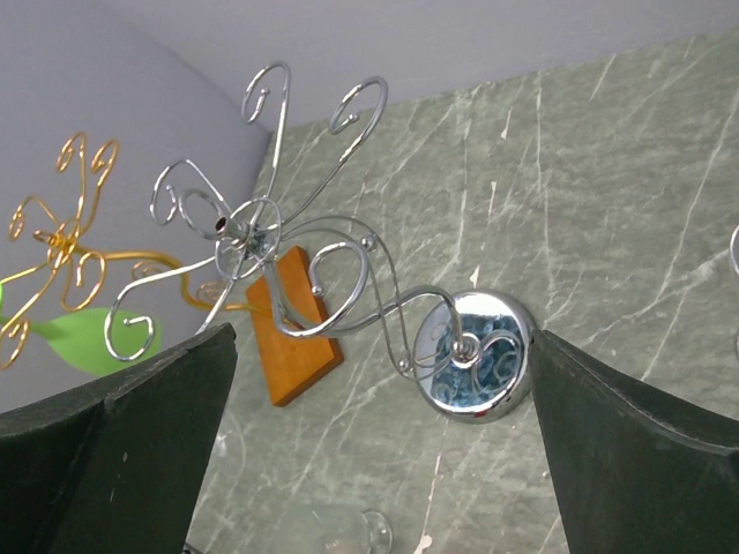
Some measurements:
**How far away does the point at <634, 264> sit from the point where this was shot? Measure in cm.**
47.5 cm

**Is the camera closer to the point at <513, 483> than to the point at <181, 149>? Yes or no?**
yes

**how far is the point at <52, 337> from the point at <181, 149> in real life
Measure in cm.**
43.0 cm

